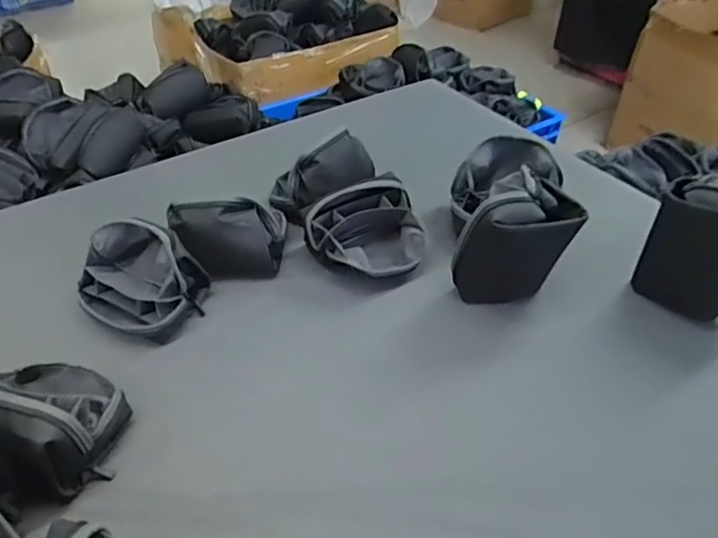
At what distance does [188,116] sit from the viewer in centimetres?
153.0

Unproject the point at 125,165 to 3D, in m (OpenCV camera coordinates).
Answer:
(-0.536, -0.237, 1.307)

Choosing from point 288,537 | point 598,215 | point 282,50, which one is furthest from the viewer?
point 282,50

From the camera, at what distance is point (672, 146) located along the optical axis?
1570 millimetres

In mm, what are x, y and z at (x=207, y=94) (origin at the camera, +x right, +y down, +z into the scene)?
(-419, -481, 1587)

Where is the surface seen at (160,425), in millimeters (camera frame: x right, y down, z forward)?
(-236, 187, 681)

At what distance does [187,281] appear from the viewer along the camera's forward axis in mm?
793

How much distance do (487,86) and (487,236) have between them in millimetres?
1498

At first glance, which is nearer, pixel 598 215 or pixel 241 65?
pixel 598 215

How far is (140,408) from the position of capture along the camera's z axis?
0.704 metres

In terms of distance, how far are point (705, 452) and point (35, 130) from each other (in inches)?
54.32

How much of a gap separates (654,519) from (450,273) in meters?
0.397

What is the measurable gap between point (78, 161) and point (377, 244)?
2.366 feet

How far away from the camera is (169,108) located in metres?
1.483

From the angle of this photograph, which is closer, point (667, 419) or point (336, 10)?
point (667, 419)

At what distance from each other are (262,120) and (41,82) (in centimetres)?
58.6

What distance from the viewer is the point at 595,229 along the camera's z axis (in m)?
0.900

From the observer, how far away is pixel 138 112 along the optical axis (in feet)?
4.801

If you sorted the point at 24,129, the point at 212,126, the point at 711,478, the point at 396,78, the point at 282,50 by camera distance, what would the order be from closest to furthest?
the point at 711,478, the point at 24,129, the point at 212,126, the point at 396,78, the point at 282,50

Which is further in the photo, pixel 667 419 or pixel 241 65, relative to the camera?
pixel 241 65

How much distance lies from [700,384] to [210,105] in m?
1.289

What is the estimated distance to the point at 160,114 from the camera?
4.833 feet

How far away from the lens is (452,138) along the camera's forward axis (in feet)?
4.893
